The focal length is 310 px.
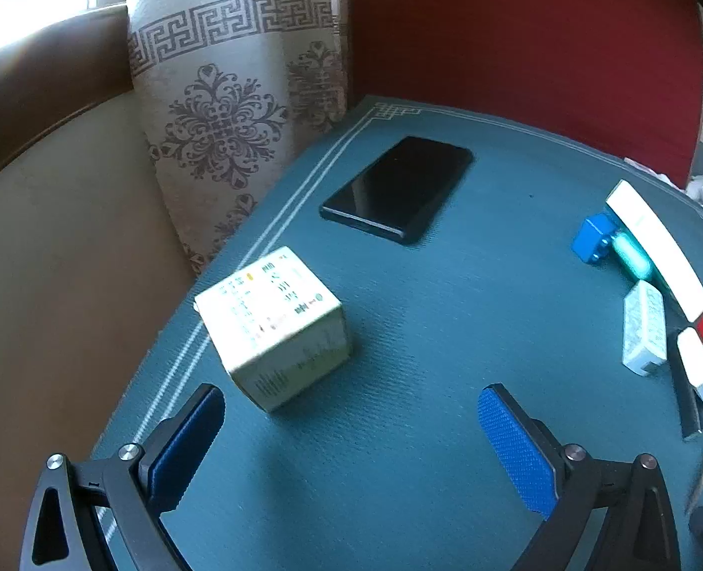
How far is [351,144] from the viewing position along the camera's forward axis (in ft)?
1.033

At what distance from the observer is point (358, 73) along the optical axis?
0.922 m

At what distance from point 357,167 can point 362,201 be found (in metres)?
0.075

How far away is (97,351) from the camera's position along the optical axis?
0.250 meters

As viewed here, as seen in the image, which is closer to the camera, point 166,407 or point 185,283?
point 166,407

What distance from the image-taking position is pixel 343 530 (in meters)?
0.093

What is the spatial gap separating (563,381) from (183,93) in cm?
37.6

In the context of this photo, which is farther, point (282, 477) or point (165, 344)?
point (165, 344)

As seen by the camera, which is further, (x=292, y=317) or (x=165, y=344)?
(x=165, y=344)

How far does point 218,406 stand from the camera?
9.9 centimetres

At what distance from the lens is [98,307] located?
0.248 m

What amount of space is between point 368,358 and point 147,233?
1.008 ft

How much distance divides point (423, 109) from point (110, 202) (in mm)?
442

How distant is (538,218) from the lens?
218 millimetres

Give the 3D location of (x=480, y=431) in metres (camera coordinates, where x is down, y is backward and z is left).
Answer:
(0.065, -0.118, -0.058)

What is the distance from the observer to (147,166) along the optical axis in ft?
0.900

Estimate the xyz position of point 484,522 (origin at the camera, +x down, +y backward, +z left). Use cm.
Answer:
(9.7, -8.9, -5.6)
